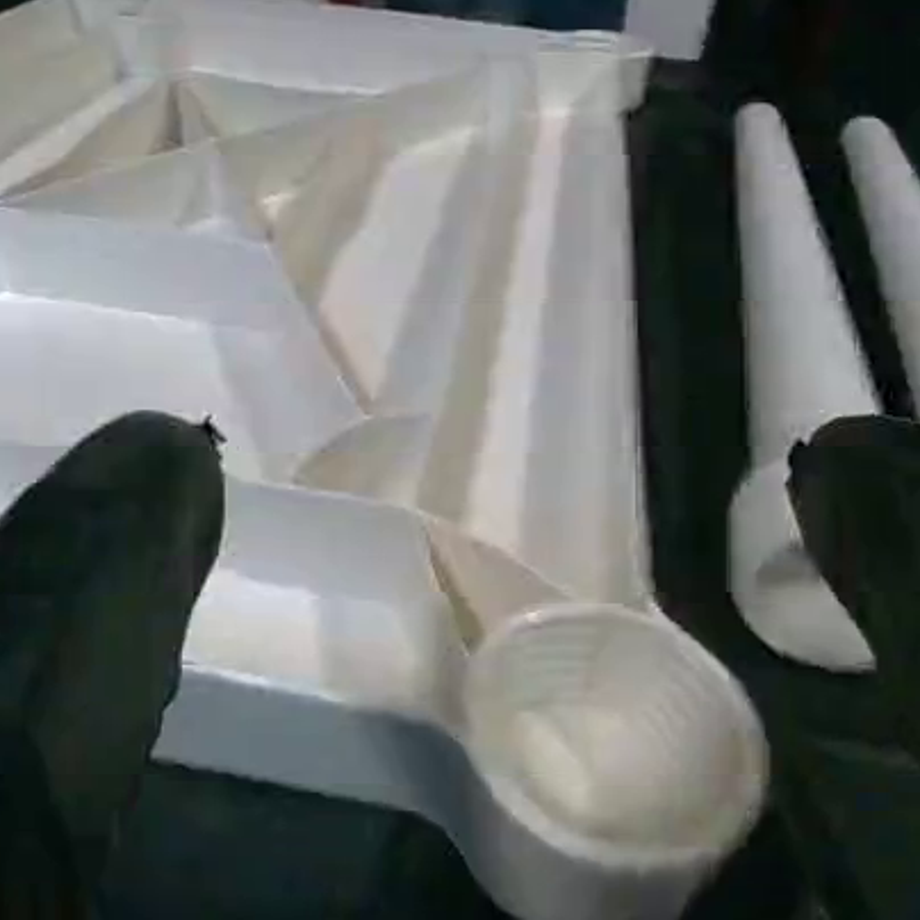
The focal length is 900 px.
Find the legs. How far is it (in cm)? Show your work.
Position in the image: (798, 349)
Endpoints: (747, 386), (872, 387)
Apparent size = sqrt((872 - 747)^2 + (387 - 386)^2) = 125 px
True size: about 3.9 cm
Depth = focal length * true size / apparent size = 900 * 3.9 / 125 = 28.1 cm
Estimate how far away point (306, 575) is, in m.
0.22
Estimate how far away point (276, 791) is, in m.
0.20
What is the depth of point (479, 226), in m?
0.40
